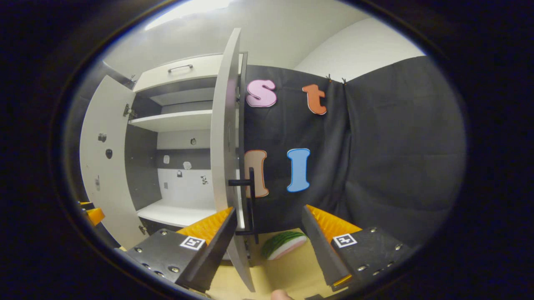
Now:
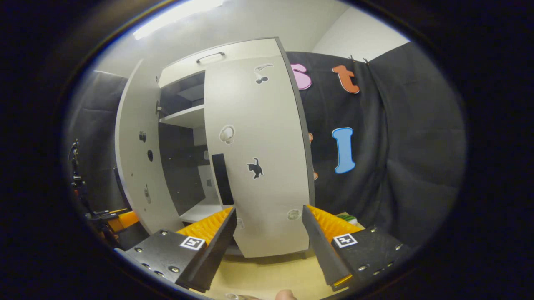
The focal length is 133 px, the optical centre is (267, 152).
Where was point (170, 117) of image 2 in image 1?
[141, 120]
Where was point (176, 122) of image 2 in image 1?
[144, 125]
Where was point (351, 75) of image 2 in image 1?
[321, 95]
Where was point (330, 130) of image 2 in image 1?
[285, 149]
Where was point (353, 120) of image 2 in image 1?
[313, 141]
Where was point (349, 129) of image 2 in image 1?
[306, 150]
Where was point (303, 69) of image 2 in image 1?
[272, 86]
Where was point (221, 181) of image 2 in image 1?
moved
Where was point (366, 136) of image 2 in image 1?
[325, 157]
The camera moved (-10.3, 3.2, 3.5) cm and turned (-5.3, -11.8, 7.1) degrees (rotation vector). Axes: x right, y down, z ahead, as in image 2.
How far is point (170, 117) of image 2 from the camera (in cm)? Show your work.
In image 1: (141, 120)
Lens distortion: too large to triangulate
Estimated depth ≈ 39.0 cm
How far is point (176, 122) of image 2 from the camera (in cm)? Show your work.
In image 1: (144, 125)
Lens distortion: too large to triangulate
Estimated depth ≈ 46.0 cm
